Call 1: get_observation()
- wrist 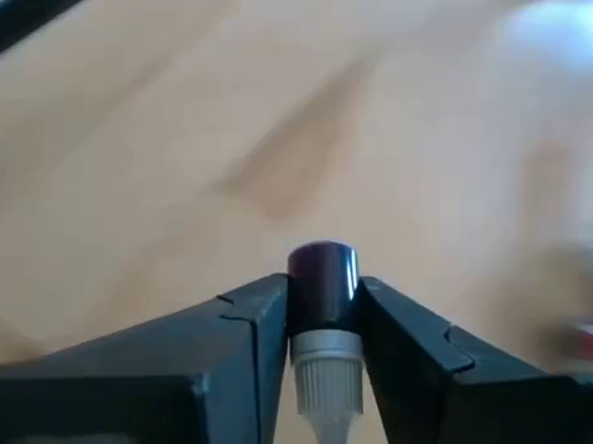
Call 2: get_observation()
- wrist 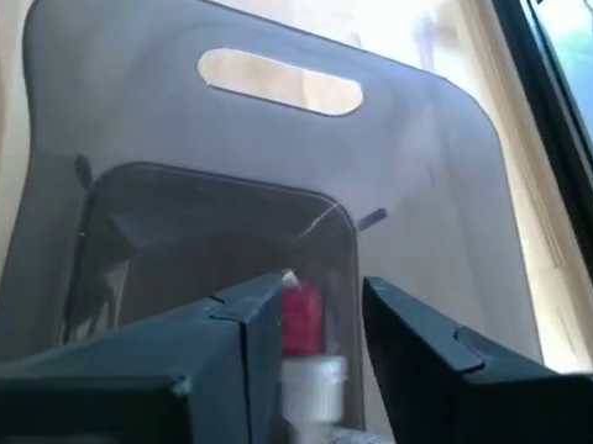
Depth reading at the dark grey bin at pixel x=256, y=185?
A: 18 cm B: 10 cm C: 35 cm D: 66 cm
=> A
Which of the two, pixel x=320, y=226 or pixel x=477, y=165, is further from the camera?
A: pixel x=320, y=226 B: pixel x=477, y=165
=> B
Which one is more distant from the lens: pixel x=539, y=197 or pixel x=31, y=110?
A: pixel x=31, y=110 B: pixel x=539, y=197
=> B
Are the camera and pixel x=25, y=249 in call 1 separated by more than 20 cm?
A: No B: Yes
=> A
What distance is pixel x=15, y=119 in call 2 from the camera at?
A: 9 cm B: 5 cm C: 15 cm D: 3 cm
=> C
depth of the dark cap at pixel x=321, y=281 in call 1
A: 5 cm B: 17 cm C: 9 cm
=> C
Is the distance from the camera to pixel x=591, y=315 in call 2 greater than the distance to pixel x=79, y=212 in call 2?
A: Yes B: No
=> A
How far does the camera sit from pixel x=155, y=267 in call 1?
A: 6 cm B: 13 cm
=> B
